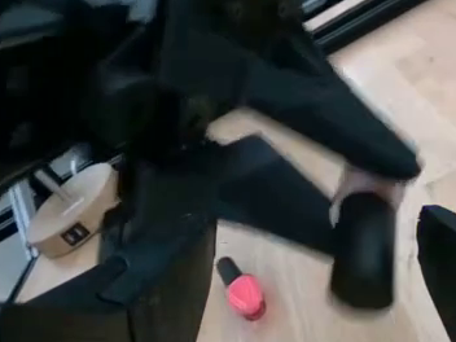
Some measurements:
What would it take, sideways and vertically, for the arm to point at the cap, in cm?
Answer:
Right: 1.1 centimetres; down: 0.2 centimetres.
What distance separates the cap from the camera, in cm?
Answer:
~9.8 centimetres.
